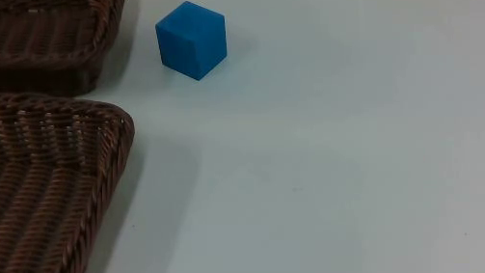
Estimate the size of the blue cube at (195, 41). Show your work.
Actual size ≈ 7.7 cm
Edges: (155, 25), (226, 54)
Size in pixels = √((226 - 155)² + (54 - 25)²) = 77 px
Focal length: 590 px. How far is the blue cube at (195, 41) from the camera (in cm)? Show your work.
Depth = focal length · actual size / size in pixels = 590 · 7.7 / 77 = 59.0 cm
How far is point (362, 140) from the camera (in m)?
0.522
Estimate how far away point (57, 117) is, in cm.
48.3
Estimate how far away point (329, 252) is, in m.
0.449
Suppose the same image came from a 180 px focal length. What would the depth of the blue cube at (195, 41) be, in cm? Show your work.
Depth = focal length · actual size / size in pixels = 180 · 7.7 / 77 = 18.0 cm
